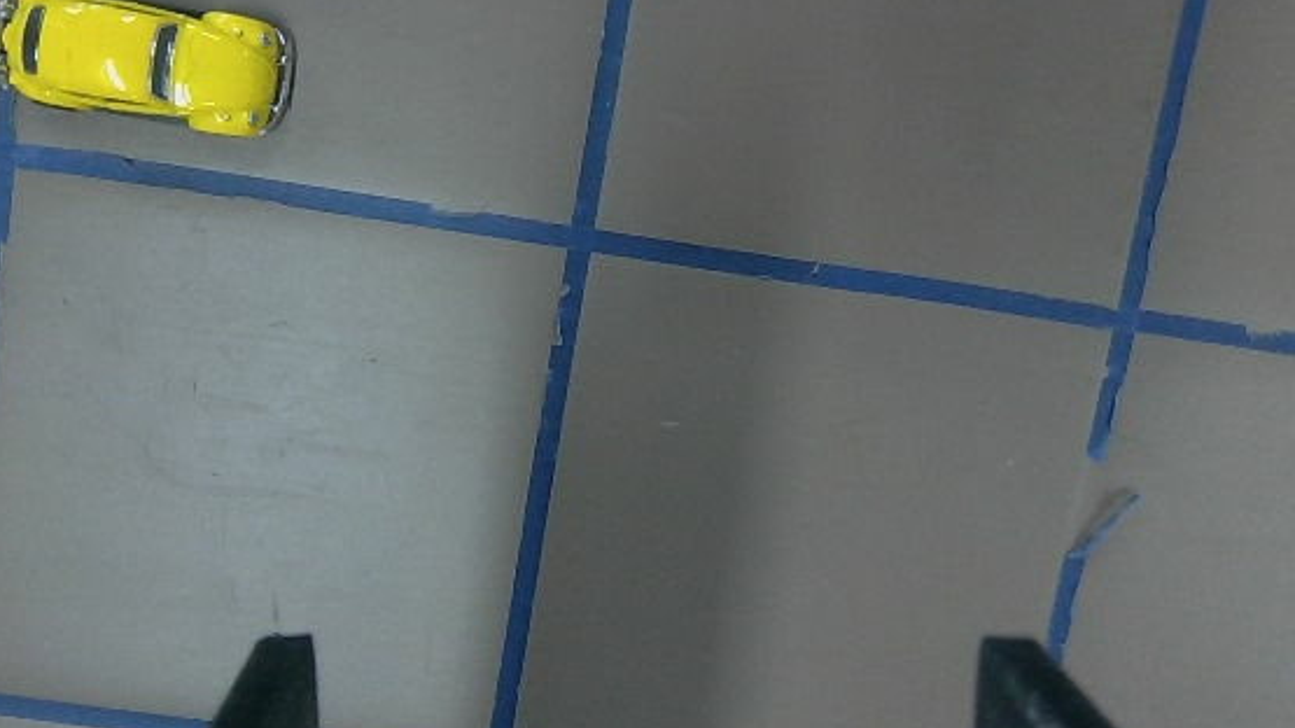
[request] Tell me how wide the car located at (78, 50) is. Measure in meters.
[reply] 0.043 m
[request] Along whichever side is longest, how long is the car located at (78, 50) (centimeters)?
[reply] 11.2 cm
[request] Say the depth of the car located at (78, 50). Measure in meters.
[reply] 0.411 m
